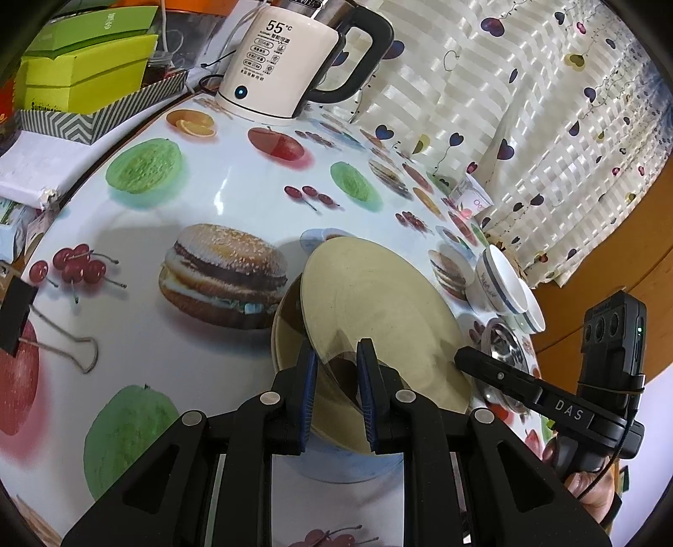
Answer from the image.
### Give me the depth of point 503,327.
about 28.6 centimetres

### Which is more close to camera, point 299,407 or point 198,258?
point 299,407

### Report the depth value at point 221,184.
about 21.1 centimetres

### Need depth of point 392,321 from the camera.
about 17.3 centimetres

